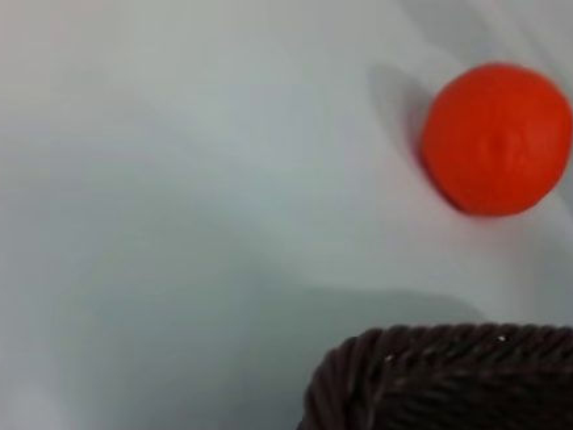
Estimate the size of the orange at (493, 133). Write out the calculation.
Real size ≈ 8.0 cm
Opposite edges: (457, 78), (538, 202)
Size in pixels = √((538 − 457)² + (202 − 78)²) = 148 px
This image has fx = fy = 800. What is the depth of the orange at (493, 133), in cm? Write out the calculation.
Depth = focal length × real size ÷ size in pixels = 800 × 8.0 ÷ 148 = 43.2 cm
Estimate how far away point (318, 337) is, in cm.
33.7
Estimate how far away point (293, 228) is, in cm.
36.2
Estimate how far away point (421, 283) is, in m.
0.394
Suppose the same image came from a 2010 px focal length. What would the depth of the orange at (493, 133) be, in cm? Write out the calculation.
Depth = focal length × real size ÷ size in pixels = 2010 × 8.0 ÷ 148 = 108.6 cm
